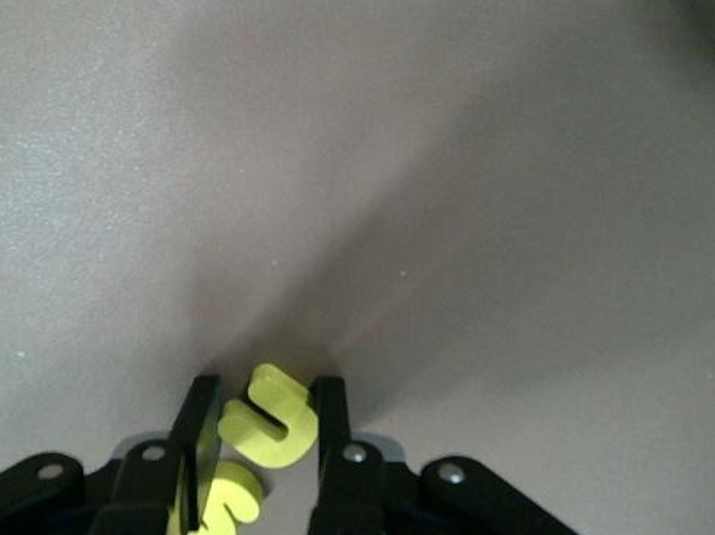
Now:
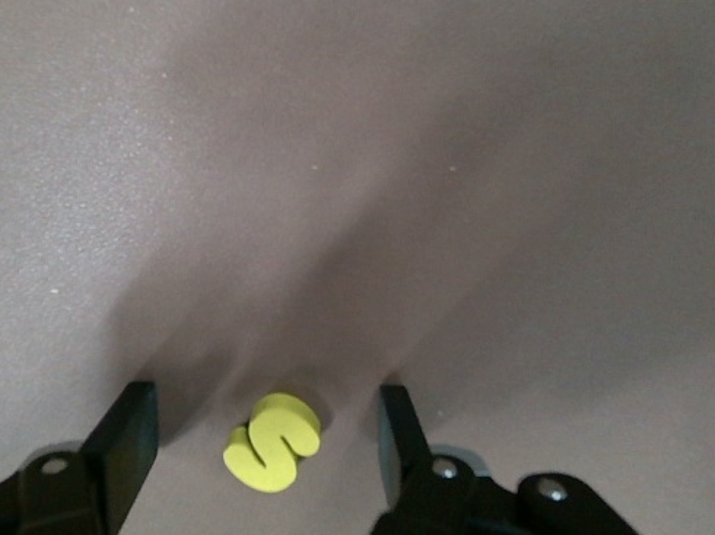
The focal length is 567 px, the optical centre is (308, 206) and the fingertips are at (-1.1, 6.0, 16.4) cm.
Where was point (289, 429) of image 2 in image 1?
[230, 496]
